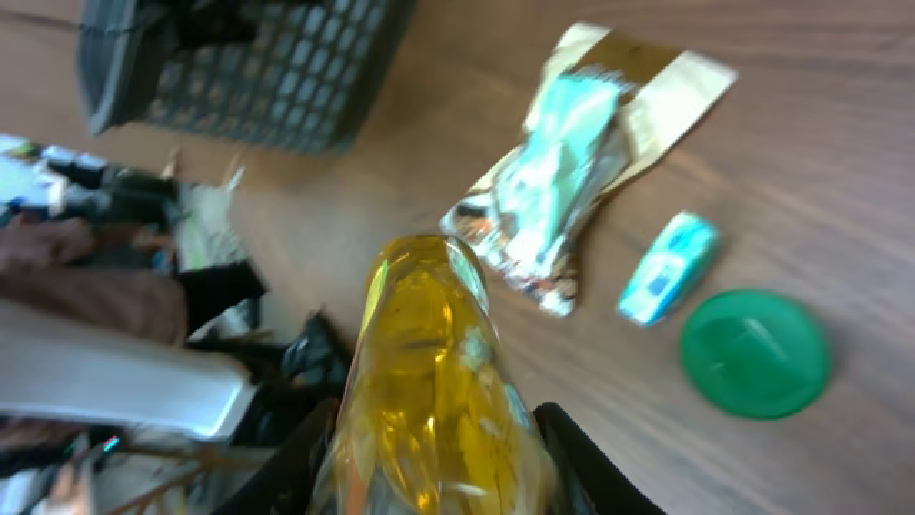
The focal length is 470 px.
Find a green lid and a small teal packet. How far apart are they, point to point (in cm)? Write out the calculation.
Green lid: pixel (758, 362), depth ~ 22.8 cm
Small teal packet: pixel (681, 252), depth ~ 29.0 cm
Difference in the image plane ~ 5.6 cm
Depth difference = 29.0 - 22.8 = 6.2 cm
Straight-line distance = sqrt(difference in the image plane**2 + depth difference**2) = sqrt(5.6**2 + 6.2**2) = 8.4 cm
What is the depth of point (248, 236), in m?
0.82
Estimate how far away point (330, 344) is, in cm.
57.6
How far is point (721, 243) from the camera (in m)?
0.32
